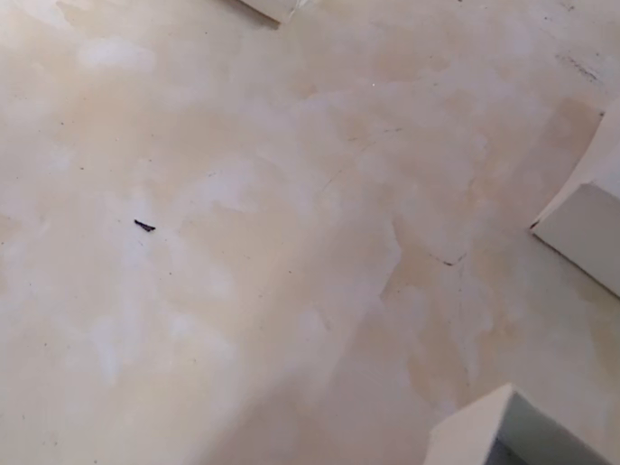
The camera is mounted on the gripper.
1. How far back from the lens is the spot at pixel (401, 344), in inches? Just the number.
6.8
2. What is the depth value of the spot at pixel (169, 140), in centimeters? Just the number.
17.9
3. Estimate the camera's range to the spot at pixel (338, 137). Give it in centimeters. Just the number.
20.5
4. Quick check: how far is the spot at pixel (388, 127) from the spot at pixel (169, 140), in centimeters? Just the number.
7.6
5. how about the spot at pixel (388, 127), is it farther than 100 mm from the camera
yes
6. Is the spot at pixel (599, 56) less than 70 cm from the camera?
yes
